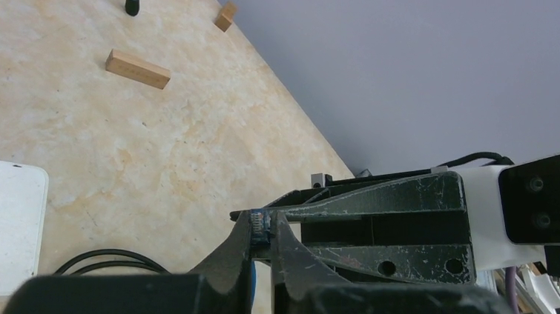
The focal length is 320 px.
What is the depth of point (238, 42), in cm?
64.5
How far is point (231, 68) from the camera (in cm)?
58.2
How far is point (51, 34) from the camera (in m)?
0.361
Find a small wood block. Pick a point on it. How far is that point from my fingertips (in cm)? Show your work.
Where the fingertips would meet: pixel (263, 219), depth ≈ 14.9 cm
Small wood block: pixel (123, 63), depth ≈ 38.5 cm
Ahead = object depth - fingertip depth = 38.5 - 14.9 = 23.6 cm
Right of the fingertips ≈ -16.9 cm
Down from the fingertips ≈ -15.8 cm
Total distance = √(ahead² + right² + down²) = √(23.6² + (-16.9)² + (-15.8)²) = 33.0 cm
